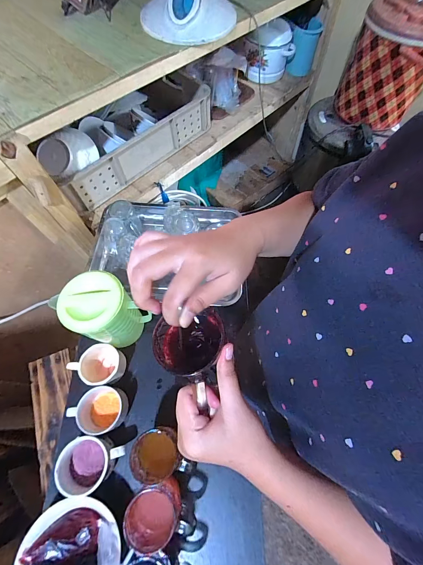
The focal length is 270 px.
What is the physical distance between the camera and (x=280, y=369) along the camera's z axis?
32.4 centimetres

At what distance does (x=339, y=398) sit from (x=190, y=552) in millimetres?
475

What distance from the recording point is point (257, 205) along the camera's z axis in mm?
1476

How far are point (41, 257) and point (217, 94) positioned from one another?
826 mm

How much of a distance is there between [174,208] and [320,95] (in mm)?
1117

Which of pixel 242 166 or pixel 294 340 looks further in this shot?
pixel 242 166

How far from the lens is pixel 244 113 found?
0.992 m

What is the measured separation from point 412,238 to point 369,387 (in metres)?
0.125

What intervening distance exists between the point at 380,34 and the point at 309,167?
0.449m

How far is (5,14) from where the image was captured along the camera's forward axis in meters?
0.659

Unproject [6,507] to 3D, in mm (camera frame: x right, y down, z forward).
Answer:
(-501, 548, 755)

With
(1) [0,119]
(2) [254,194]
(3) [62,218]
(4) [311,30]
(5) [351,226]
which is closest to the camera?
(5) [351,226]

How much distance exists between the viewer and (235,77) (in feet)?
3.202

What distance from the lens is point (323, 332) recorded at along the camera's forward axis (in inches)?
10.36

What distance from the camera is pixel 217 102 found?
0.984m

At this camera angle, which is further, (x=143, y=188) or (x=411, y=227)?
(x=143, y=188)

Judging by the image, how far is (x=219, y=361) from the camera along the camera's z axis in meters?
0.271

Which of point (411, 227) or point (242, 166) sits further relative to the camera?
point (242, 166)

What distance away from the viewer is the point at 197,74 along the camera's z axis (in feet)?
2.969

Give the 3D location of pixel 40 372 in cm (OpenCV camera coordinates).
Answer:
(-42.3, 22.0, 73.2)

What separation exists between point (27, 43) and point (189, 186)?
835 millimetres

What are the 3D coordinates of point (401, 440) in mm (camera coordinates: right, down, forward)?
(136, 111, 196)

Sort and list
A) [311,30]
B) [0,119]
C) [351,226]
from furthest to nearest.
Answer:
[311,30], [0,119], [351,226]
